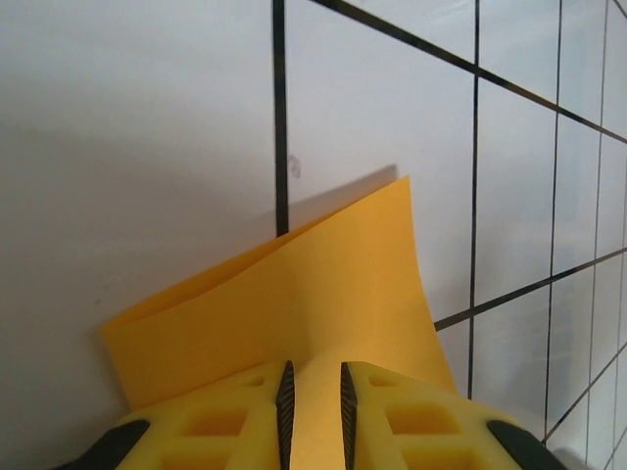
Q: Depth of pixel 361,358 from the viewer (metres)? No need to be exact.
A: ~0.12 metres
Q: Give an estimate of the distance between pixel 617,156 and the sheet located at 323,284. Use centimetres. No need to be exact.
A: ~35 centimetres
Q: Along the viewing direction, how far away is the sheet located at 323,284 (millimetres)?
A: ~105 millimetres
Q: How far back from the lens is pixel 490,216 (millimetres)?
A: ~171 millimetres
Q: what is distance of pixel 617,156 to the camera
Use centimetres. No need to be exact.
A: ~33 centimetres
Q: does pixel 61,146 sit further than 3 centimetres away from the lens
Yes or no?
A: yes
